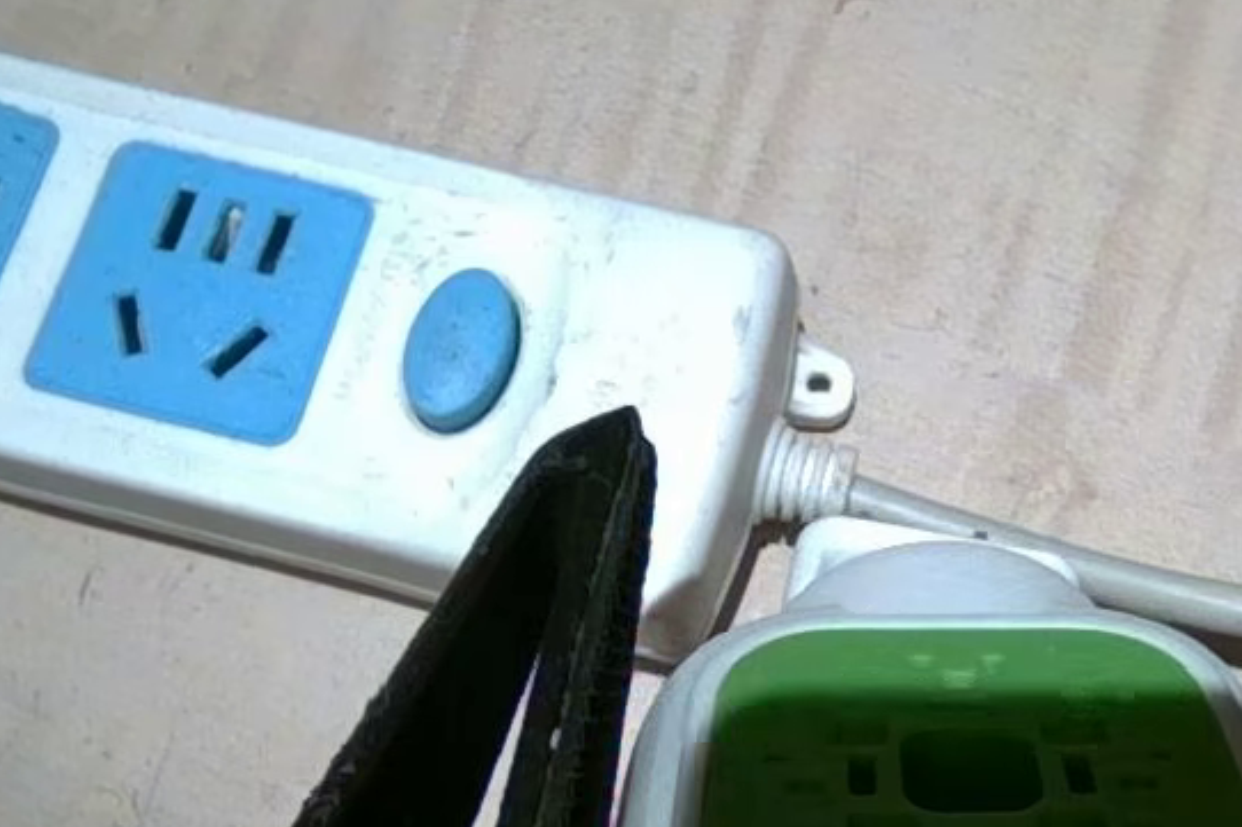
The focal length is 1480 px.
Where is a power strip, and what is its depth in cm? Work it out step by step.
Location: (225, 326)
Opposite edges: (76, 511), (174, 97)
Span in pixels = sqrt((174 - 76)**2 + (511 - 97)**2) = 425 px
Actual span ~ 5.3 cm
Distance = focal length * actual span / span in pixels = 1480 * 5.3 / 425 = 18.5 cm
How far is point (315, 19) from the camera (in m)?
0.218
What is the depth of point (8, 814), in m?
0.190
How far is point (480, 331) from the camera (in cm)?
17.2
